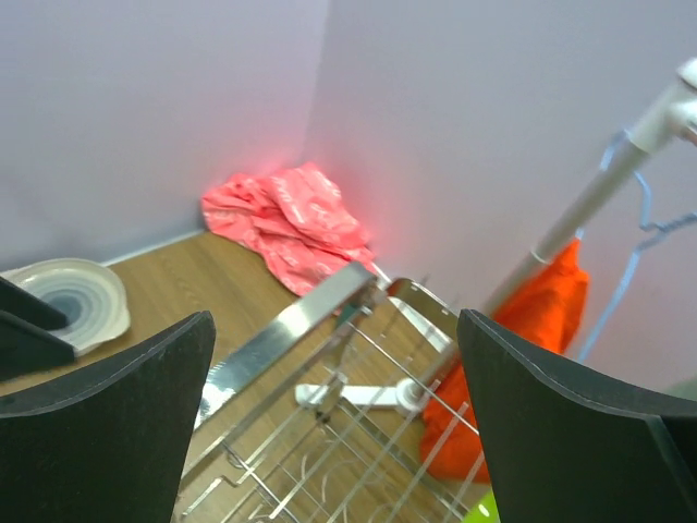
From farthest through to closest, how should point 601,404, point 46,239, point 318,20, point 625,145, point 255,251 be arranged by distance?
point 255,251 > point 318,20 > point 46,239 > point 625,145 > point 601,404

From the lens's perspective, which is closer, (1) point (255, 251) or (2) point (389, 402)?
(2) point (389, 402)

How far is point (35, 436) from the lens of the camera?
0.07 m

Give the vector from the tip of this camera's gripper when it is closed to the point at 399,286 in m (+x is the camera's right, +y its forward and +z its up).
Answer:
(0.047, 0.218, 0.001)

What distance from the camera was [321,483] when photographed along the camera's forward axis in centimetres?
58.9

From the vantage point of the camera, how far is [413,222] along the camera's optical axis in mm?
772

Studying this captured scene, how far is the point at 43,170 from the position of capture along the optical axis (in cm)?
59.2

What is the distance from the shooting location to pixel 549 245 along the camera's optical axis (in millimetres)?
403

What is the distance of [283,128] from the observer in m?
0.85

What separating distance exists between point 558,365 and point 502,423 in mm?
24

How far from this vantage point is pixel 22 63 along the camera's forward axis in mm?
493

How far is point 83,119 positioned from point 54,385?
0.62 m

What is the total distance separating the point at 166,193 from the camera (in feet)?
2.51

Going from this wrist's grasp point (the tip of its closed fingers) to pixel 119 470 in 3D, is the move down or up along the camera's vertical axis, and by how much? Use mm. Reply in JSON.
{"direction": "down", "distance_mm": 24}

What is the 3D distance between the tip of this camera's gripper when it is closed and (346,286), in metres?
0.14

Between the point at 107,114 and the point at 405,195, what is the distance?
48.0cm

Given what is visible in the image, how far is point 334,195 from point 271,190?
0.12m

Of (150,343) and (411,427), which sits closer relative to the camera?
(150,343)

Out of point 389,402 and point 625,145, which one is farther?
point 389,402

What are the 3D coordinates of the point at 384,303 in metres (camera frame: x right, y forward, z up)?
(0.065, 0.830, -0.077)

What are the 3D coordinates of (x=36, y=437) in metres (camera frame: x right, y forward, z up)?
(-0.049, 0.066, -0.027)

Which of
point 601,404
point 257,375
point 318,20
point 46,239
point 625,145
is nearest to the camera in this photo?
point 601,404

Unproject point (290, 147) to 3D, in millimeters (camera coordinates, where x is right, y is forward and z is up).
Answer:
(-129, 903, 245)

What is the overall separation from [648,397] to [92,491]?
0.334ft

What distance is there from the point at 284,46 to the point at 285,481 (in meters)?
0.68

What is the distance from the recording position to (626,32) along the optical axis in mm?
443

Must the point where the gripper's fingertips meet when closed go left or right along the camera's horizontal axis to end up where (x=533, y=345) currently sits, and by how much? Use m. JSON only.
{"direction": "right", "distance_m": 0.051}
